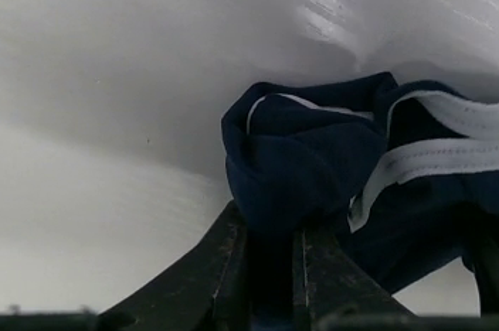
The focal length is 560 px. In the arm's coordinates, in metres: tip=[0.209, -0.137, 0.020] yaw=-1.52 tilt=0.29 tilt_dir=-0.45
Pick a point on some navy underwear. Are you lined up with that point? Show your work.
Navy underwear: at (315, 160)
Going straight down, the gripper lands at: (270, 181)
Offset right in the picture ≈ 0.009 m
Offset up in the picture ≈ 0.024 m
Picture right, in the arm's axes = (cos(yaw), sin(yaw)) = (cos(-1.52), sin(-1.52)) = (0.051, -0.999)
Picture up, in the arm's axes = (-sin(yaw), cos(yaw)) = (0.999, 0.051)
Move = offset right × picture right + offset up × picture up = 0.009 × (0.051, -0.999) + 0.024 × (0.999, 0.051) = (0.024, -0.008) m
New position = tip + move = (0.209, -0.137) + (0.024, -0.008) = (0.233, -0.145) m
Distance to move = √(0.024² + (-0.008)²) = 0.025 m
Lined up (within 0.02 m)? 0.025 ≥ 0.02, so no
